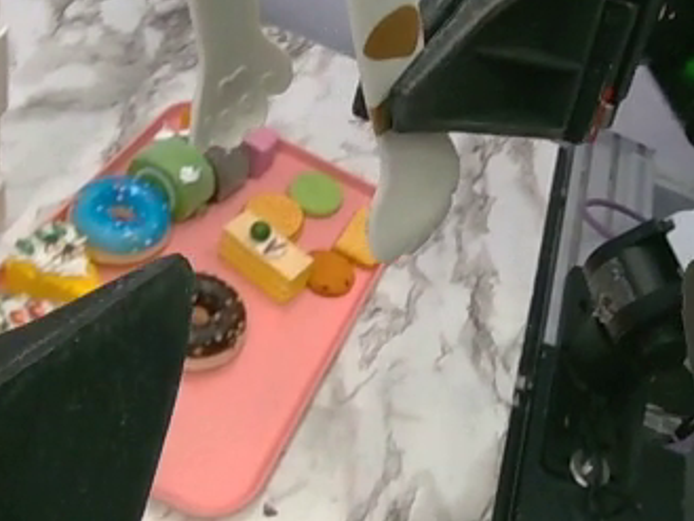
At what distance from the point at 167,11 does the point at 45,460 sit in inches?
29.53

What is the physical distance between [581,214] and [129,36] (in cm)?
44.4

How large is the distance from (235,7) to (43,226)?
0.369m

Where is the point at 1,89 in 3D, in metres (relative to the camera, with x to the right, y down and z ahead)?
(-0.198, -0.100, 0.503)

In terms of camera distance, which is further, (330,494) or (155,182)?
(155,182)

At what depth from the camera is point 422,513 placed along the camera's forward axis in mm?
556

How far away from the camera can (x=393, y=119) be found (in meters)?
0.218

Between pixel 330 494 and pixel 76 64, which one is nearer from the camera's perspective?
pixel 330 494

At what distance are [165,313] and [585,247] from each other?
0.639 meters

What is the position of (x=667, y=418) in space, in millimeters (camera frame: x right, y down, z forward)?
(254, 126, 642)

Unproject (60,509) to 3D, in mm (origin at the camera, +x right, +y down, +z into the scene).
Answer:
(-34, 30, 111)

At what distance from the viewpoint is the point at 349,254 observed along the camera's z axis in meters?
0.659

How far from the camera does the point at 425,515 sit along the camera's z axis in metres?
0.555

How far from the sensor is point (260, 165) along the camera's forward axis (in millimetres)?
686

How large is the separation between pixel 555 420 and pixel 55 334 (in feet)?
1.789

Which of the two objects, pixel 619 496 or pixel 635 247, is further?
pixel 619 496

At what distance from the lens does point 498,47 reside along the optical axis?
0.236 meters

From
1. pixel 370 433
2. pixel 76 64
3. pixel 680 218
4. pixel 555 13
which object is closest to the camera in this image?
pixel 555 13

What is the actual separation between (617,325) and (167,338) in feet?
1.490

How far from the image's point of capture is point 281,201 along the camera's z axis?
0.671 metres

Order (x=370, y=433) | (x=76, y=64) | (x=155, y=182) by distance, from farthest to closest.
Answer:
1. (x=76, y=64)
2. (x=155, y=182)
3. (x=370, y=433)

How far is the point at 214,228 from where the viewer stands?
65.1 centimetres

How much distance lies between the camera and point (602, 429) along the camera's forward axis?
611mm
